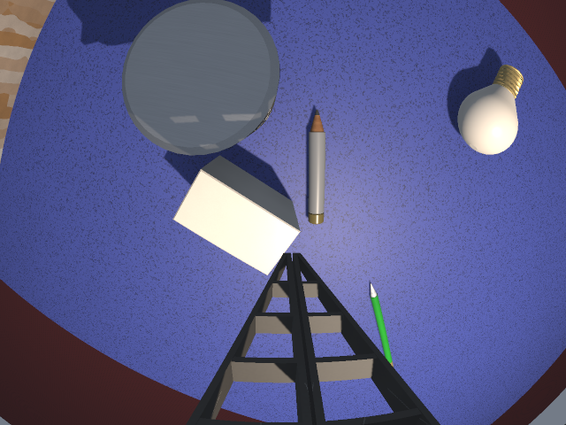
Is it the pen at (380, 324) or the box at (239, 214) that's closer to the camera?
The box.
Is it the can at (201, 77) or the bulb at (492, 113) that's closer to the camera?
The can.
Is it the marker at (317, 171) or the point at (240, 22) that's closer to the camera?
The point at (240, 22).
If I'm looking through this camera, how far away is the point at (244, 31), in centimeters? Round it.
Depth: 10 cm.
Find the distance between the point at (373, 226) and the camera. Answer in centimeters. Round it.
Roughly 25 cm from the viewpoint.
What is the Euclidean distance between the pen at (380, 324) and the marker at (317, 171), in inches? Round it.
About 7 in.
